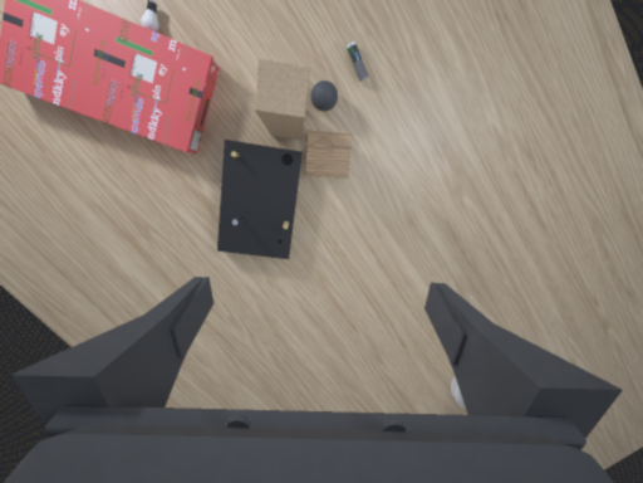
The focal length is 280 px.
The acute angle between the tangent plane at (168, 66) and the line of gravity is 90 degrees.
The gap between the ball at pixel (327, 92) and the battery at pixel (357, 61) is 0.041 m.
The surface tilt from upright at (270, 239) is 90 degrees.
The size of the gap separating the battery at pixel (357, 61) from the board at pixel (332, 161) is 0.074 m.
